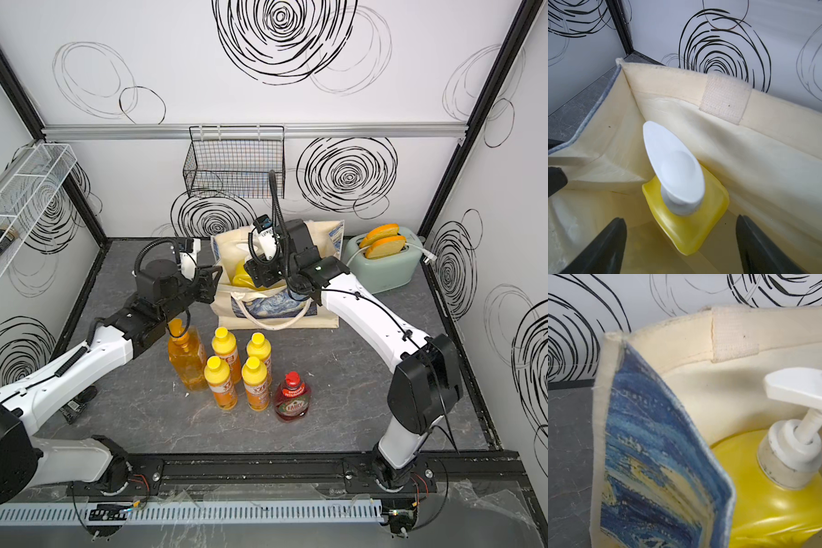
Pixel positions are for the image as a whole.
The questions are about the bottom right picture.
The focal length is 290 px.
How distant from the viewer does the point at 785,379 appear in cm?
12.9

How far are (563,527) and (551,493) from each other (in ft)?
0.148

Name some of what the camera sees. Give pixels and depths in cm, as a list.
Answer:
- yellow white-pump bottle (775, 512): 16.6 cm

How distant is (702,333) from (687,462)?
8.3cm

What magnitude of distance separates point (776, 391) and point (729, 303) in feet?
1.436

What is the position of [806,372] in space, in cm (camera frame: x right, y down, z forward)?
(5.9, -1.8, 13.4)

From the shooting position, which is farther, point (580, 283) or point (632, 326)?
point (632, 326)

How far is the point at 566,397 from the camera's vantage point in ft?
1.541

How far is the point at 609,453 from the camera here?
0.140m

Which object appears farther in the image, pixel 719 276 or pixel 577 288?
pixel 719 276

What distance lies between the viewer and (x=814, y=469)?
15.9 centimetres

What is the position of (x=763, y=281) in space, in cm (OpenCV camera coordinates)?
(14.9, -22.7, 51.4)

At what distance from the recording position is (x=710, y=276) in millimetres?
477

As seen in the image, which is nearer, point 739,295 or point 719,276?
point 719,276

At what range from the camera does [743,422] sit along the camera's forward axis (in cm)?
20.7

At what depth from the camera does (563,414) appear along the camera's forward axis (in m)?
0.448

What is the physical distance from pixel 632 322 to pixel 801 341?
14.27 inches

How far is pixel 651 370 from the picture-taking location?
0.112 metres
